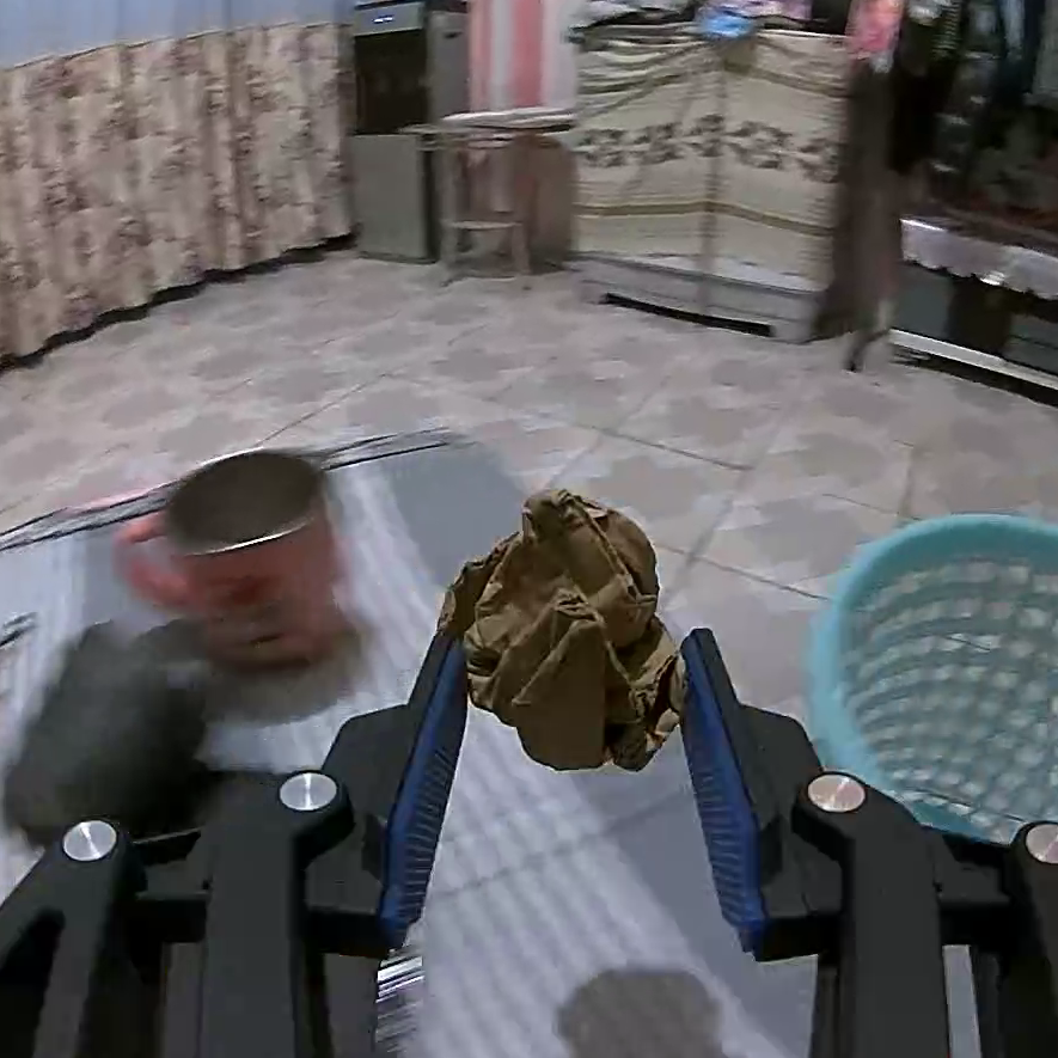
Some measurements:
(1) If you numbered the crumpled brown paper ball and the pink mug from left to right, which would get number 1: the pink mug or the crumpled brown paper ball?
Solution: The pink mug.
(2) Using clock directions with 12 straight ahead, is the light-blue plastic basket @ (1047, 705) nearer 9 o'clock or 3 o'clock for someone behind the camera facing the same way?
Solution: 3 o'clock.
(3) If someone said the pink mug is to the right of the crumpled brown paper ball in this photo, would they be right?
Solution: No.
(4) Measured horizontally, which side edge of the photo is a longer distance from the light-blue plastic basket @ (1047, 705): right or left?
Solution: Left.
